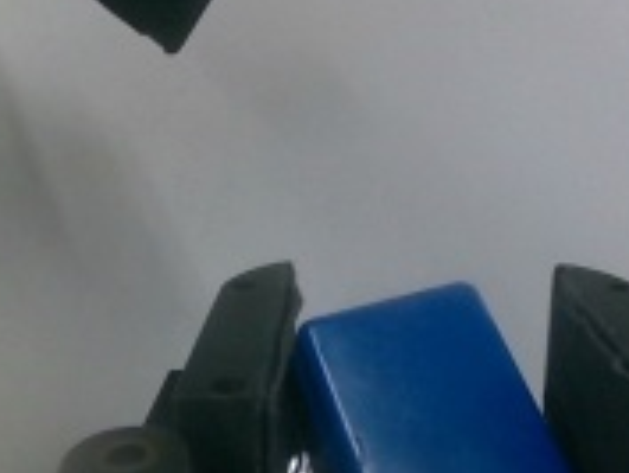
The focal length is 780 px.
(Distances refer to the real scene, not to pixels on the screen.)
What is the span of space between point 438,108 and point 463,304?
4.89 inches

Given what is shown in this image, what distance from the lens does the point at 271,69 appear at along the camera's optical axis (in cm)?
21.4

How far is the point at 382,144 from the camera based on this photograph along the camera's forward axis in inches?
7.74

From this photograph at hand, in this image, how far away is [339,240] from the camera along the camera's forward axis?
0.572 ft

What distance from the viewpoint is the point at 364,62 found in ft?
0.72

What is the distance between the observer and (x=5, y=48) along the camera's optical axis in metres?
0.21

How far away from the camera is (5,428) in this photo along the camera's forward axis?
0.462ft

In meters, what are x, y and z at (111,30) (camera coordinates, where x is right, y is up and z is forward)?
(-0.056, 0.057, 0.222)

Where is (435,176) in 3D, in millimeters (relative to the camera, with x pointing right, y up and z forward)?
(30, 15, 190)

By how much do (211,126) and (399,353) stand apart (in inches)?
4.84

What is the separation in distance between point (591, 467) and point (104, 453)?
49mm

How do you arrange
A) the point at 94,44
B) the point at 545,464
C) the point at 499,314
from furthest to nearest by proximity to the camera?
the point at 94,44 → the point at 499,314 → the point at 545,464

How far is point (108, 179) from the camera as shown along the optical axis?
0.603 feet

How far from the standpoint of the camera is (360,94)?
20.9 centimetres

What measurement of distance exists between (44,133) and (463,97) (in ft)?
0.35

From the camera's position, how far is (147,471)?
2.48 inches

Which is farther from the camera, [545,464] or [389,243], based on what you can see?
[389,243]

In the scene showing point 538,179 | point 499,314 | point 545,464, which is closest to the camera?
point 545,464

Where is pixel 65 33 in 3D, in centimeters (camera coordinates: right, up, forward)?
(-6.8, 5.6, 22.0)

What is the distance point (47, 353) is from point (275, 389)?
9.5cm

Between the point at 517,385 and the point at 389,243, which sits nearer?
the point at 517,385

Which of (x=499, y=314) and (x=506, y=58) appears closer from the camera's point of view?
(x=499, y=314)
